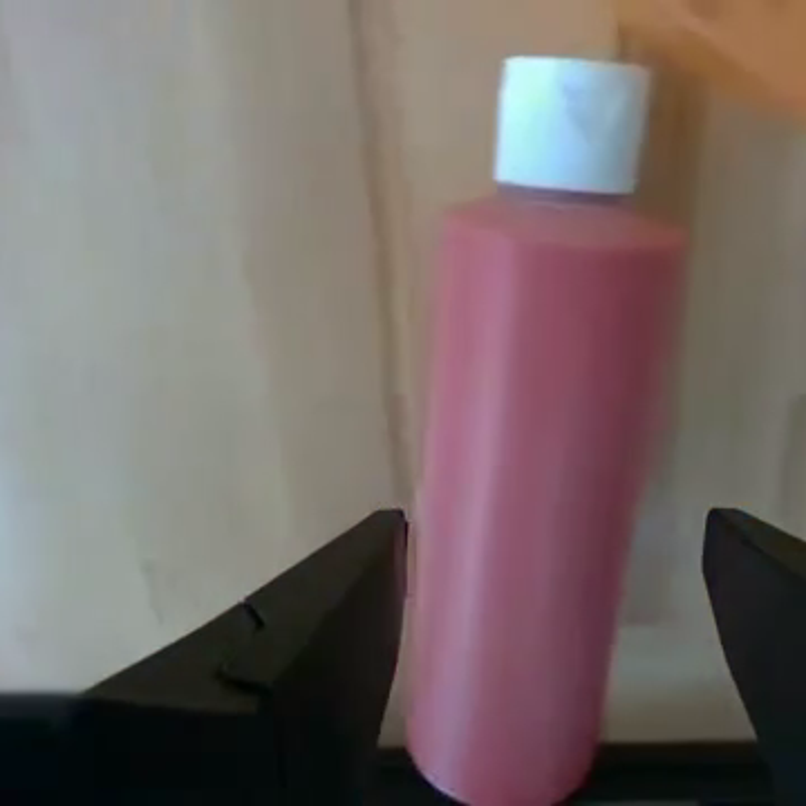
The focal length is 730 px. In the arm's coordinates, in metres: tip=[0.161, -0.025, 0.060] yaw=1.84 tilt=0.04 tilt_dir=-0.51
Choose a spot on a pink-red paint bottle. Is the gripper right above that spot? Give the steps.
Pink-red paint bottle: pixel (545, 404)
Going straight down, the gripper lands at: (551, 447)
Offset right in the image ≈ -0.001 m
Offset up in the image ≈ 0.009 m
Image right, in the arm's axes = (cos(yaw), sin(yaw)) = (cos(1.84), sin(1.84)) = (-0.266, 0.964)
Image up, in the arm's axes = (-sin(yaw), cos(yaw)) = (-0.964, -0.266)
Move = offset right × image right + offset up × image up = -0.001 × (-0.266, 0.964) + 0.009 × (-0.964, -0.266) = (-0.008, -0.003) m
New position = tip + move = (0.161, -0.025) + (-0.008, -0.003) = (0.153, -0.028) m
Distance to move = √((-0.008)² + (-0.003)²) = 0.009 m
Lined up (within 0.02 m)? 0.009 < 0.02, so yes
